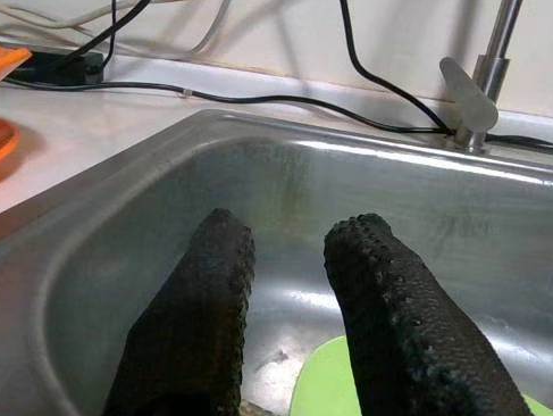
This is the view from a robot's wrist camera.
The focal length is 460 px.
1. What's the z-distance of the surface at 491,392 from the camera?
Approximately 2.3 inches
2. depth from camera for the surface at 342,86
Approximately 19.8 inches
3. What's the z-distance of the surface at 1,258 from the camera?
Approximately 6.8 inches
